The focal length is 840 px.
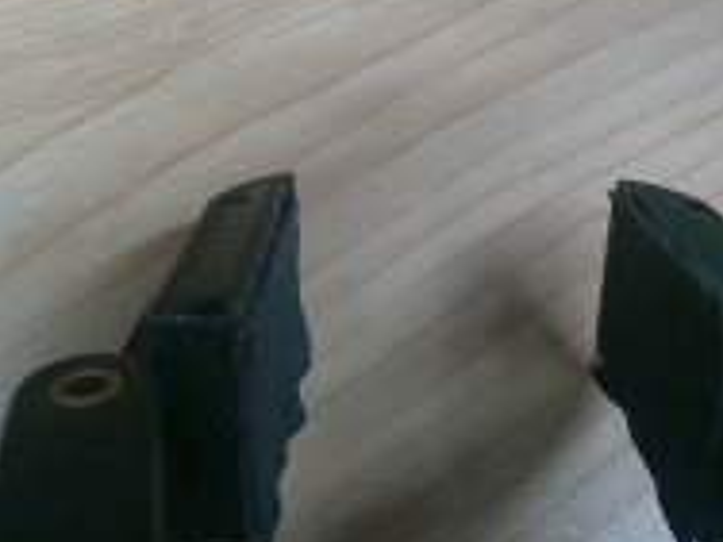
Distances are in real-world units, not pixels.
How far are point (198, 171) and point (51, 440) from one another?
2.42 inches

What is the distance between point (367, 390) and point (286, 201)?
3.1 cm

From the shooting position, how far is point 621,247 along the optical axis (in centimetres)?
8.9

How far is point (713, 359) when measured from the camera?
0.234 feet

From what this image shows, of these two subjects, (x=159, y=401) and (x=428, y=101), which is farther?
(x=428, y=101)

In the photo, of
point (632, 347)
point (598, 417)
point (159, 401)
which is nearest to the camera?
point (159, 401)

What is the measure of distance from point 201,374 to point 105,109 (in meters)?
0.064

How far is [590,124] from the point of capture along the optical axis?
12.7 centimetres

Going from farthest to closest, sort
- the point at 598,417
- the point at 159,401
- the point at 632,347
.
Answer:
the point at 598,417, the point at 632,347, the point at 159,401

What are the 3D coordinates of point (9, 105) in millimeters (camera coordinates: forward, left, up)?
(119, 50, 24)

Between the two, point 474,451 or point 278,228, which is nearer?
point 278,228

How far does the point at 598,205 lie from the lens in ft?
0.400

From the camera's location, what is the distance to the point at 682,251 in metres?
0.078

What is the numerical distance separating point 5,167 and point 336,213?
0.046 m

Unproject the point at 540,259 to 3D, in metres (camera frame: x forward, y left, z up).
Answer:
(0.118, -0.025, 0.002)

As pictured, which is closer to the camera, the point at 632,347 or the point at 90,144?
the point at 632,347

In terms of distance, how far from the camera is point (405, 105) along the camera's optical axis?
125mm

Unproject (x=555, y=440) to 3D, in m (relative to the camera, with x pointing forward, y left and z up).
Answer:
(0.108, -0.025, -0.022)

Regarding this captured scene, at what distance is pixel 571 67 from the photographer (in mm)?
131

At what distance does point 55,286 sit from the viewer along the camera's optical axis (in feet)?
0.360

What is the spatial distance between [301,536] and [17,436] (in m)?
0.047

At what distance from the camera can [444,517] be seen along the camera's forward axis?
0.339 ft
